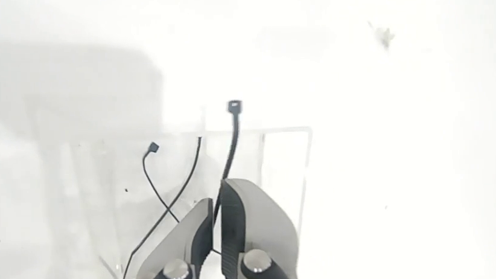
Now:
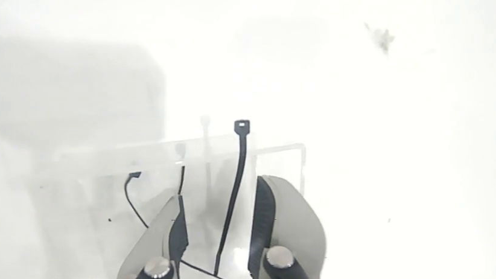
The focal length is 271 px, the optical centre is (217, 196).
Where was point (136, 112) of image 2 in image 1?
[155, 92]
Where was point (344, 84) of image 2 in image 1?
[348, 73]
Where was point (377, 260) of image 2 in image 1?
[374, 244]
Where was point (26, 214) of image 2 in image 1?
[50, 185]
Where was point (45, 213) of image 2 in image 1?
[68, 185]
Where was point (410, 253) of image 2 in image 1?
[405, 238]
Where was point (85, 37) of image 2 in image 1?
[113, 19]
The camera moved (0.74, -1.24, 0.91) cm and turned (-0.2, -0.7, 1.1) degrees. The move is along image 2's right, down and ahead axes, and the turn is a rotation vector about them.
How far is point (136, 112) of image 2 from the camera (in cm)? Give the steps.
Same point in image 1: (155, 92)
Lens distortion: small
Without the rotation = (155, 92) rotated by (0.2, 0.7, -1.1) degrees = (156, 92)
Disparity in x = 156 - 136 = 20 px
Pixels from centre = 156 - 217 = -61 px
Depth = (focal length × move right - pixels from centre × move ahead) / disparity = (271 × 0.74 - (-61) × 0.91) / 20 = (200.54 - (-55.51)) / 20 = 256.05 / 20 = 12.8 cm
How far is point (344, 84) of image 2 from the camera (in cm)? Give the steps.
Same point in image 1: (348, 73)
Lens distortion: small
Without the rotation = (348, 73) rotated by (0.2, 0.7, -1.1) degrees = (350, 69)
Disparity in y = 69 - 84 = -15 px
Pixels from centre = 69 - 196 = -127 px
Depth = (focal length × move down - pixels from centre × move ahead) / disparity = (271 × (-1.24) - (-127) × 0.91) / (-15) = (-336.04 - (-115.57)) / (-15) = -220.47 / (-15) = 14.7 cm
